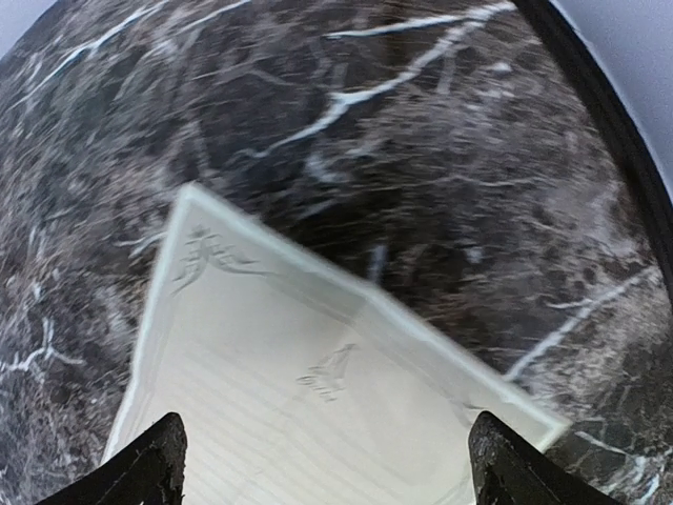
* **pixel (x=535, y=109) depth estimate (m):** 0.159
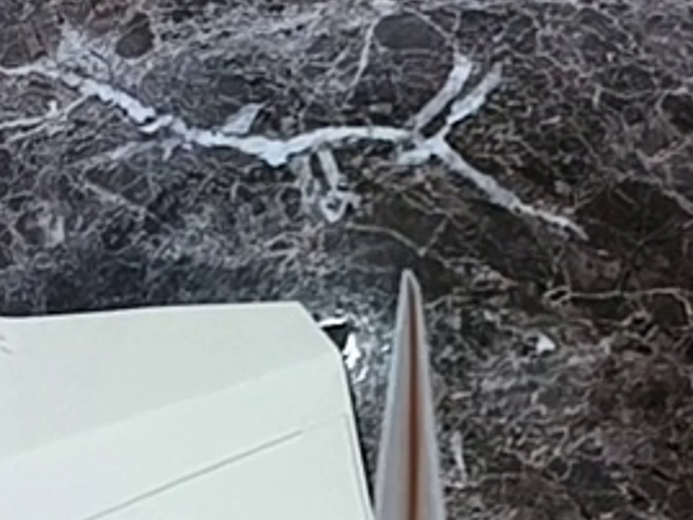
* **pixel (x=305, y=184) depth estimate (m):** 0.234
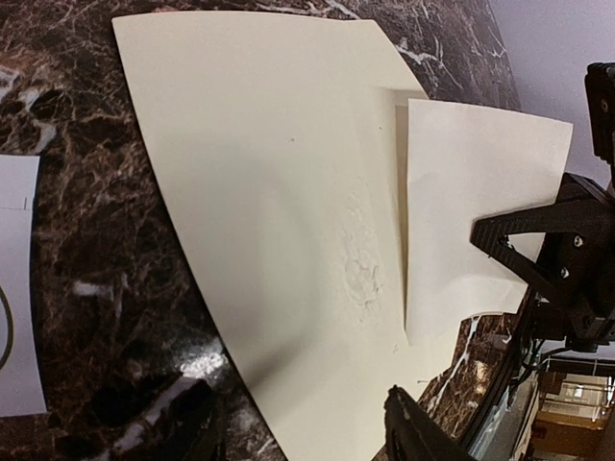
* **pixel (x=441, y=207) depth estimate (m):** 0.169
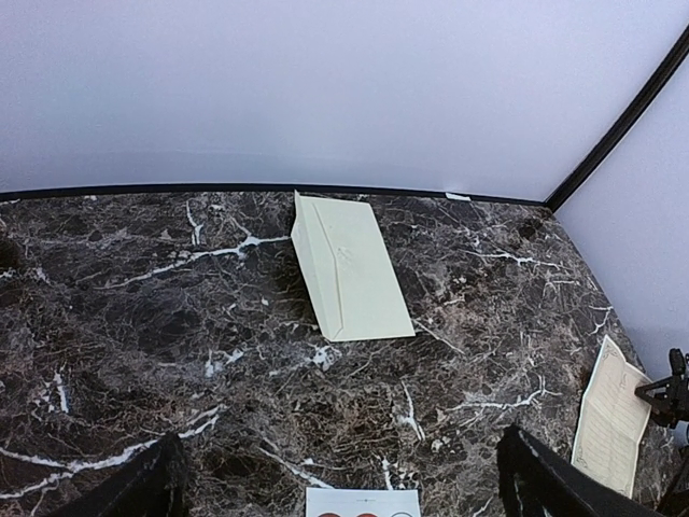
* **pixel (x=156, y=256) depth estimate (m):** 0.378
